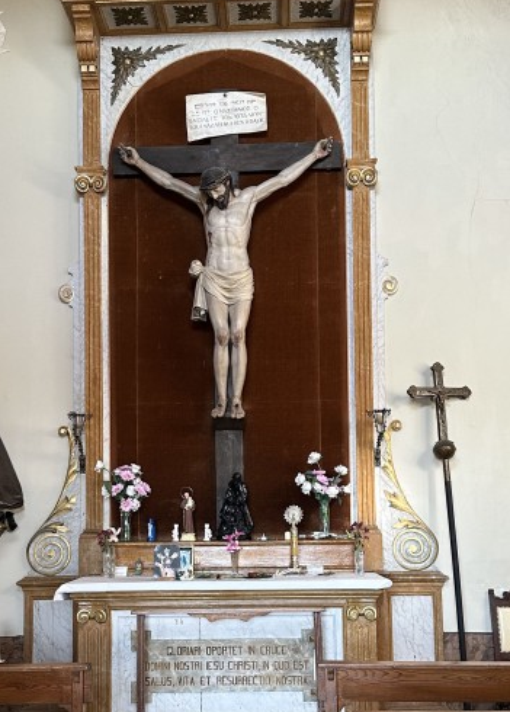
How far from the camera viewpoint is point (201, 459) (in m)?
7.81

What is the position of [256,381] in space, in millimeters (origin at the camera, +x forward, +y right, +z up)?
(7847, 9, -155)

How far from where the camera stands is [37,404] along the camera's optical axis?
7.81 m

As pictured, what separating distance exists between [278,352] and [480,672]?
311 cm

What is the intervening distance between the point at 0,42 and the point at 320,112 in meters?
2.08

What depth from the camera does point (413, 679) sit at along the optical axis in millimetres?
5139

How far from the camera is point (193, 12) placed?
25.2 feet

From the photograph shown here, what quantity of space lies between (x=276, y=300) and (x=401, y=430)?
3.61ft

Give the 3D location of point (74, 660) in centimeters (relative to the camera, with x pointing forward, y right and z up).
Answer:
(710, -99, -168)

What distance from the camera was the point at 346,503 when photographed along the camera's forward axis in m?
7.72

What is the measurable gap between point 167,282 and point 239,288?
1.85ft

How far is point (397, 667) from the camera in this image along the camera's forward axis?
203 inches

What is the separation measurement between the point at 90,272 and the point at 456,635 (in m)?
3.06

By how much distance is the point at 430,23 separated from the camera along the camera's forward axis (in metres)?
7.99

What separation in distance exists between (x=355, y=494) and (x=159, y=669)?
1.76 meters

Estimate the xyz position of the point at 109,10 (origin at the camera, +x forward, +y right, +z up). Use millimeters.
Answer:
(7598, -874, 2077)

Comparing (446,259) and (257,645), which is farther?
(446,259)

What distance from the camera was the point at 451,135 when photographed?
791cm

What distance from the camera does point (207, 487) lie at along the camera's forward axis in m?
7.77

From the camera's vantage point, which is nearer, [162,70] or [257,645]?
[257,645]
